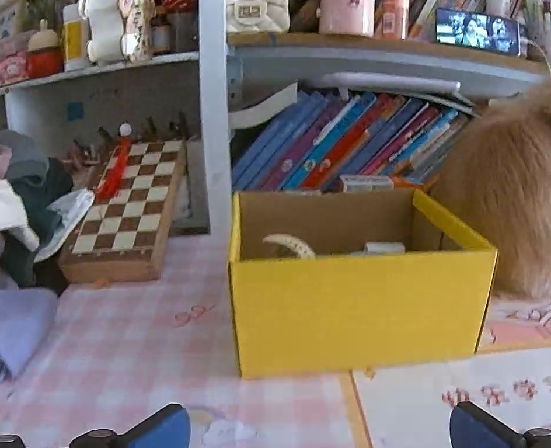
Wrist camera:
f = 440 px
Operator: is the camera less than 40 inches away from the spot at pixel (247, 170)
Return JSON.
Robot: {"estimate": true}
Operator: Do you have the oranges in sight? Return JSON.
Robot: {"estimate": false}
Operator: Guess how far the yellow cardboard box at pixel (356, 309) is from the lens. (in inches) Return JSON.
Robot: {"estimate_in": 14.0}
Operator: Give a pixel on the chessboard, and its distance along the optical axis in inches. Return JSON.
Robot: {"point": [128, 209], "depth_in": 24.0}
Operator: Tell me by how much the spot at pixel (136, 132) is farther from the camera than the spot at pixel (161, 233). (in inches) Return JSON.
Robot: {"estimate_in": 12.5}
